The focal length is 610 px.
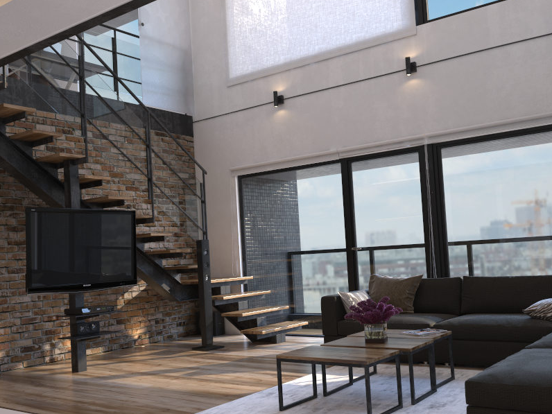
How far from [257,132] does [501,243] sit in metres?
3.26

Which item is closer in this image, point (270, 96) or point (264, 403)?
point (264, 403)

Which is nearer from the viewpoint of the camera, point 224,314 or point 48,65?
point 48,65

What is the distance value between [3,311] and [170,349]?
183 centimetres

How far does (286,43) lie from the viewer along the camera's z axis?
751cm

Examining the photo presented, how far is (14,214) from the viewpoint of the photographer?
6180 mm

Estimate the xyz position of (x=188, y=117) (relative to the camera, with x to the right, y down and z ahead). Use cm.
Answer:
(-119, -121, 836)

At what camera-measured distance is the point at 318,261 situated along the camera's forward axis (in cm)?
723

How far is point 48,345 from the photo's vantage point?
6.33 metres

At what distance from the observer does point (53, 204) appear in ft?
19.8

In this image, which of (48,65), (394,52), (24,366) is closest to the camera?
(48,65)

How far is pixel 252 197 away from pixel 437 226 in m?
2.48

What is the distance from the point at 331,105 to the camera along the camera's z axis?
23.4ft

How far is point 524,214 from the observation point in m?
5.90

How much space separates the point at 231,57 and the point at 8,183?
10.8ft

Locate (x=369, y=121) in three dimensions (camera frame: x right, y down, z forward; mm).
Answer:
(1035, -938, 6819)

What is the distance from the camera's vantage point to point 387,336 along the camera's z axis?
4.19 m

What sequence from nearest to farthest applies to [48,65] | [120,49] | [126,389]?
[126,389]
[48,65]
[120,49]

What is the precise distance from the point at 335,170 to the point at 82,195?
9.45ft

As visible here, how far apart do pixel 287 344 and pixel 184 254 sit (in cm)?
206

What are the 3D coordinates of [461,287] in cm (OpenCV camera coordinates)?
(172, 75, 570)

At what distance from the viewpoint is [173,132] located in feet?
26.6

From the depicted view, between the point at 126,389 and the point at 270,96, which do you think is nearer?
the point at 126,389
